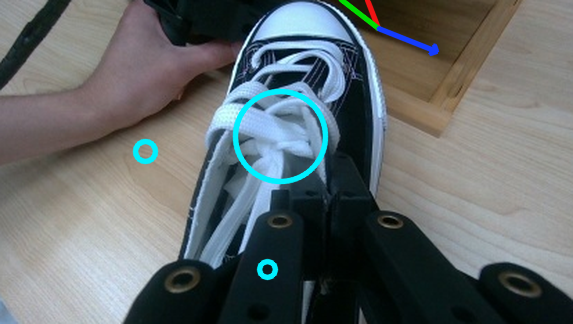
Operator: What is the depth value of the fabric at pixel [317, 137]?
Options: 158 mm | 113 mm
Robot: 113 mm
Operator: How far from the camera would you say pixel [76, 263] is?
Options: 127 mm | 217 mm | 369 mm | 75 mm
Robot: 217 mm
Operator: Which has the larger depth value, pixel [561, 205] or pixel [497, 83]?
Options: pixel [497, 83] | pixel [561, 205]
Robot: pixel [497, 83]
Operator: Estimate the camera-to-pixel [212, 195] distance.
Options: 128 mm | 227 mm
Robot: 128 mm
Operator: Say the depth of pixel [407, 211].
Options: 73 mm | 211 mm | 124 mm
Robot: 211 mm
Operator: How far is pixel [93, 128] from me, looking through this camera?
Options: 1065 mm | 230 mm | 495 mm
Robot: 230 mm
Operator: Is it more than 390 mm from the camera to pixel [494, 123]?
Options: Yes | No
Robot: No
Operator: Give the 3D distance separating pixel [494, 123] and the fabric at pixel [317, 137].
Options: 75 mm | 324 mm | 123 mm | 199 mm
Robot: 199 mm
